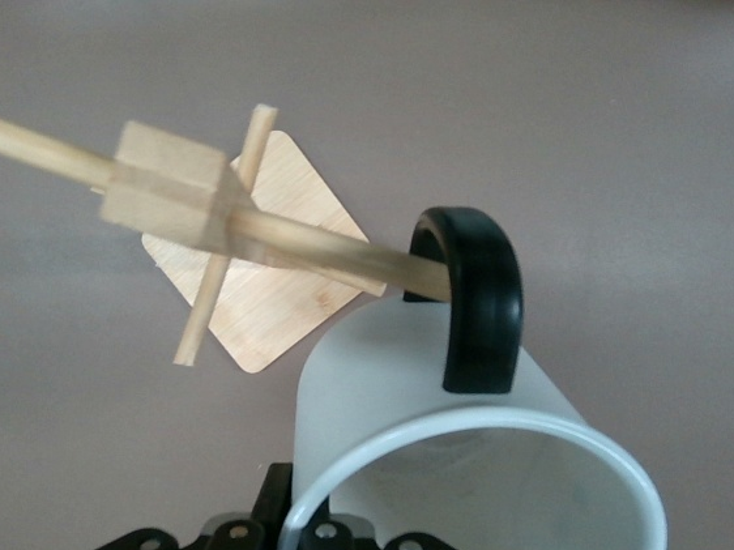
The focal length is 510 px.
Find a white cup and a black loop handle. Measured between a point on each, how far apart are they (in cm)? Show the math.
White cup: pixel (504, 476), depth ≈ 18.6 cm
Black loop handle: pixel (461, 238), depth ≈ 11.6 cm
Difference across the image ≈ 8.4 cm
Depth difference = 18.6 - 11.6 = 7.0 cm
Distance = √(difference across the image² + depth difference²) = √(8.4² + 7.0²) = 10.9 cm
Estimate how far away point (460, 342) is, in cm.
11.2
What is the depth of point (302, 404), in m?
0.163
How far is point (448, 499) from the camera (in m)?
0.197
